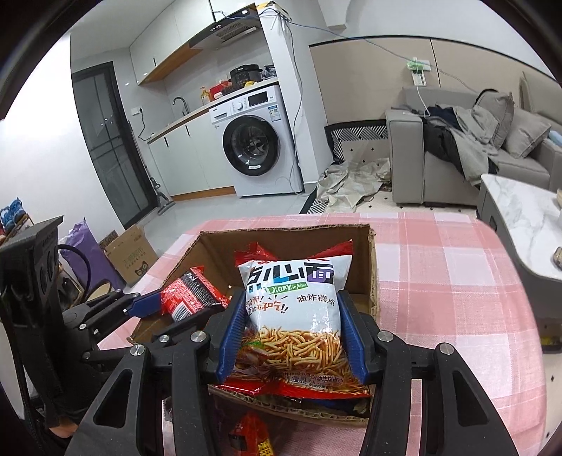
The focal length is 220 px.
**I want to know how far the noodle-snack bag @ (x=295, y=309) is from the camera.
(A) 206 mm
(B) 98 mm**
B

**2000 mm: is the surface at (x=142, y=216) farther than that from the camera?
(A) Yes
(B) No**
A

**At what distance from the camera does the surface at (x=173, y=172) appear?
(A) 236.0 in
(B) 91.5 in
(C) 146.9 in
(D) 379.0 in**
B

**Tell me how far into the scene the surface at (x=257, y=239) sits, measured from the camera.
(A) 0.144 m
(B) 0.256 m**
B

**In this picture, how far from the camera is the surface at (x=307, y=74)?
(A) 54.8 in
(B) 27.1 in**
A

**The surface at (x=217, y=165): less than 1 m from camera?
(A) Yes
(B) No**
B

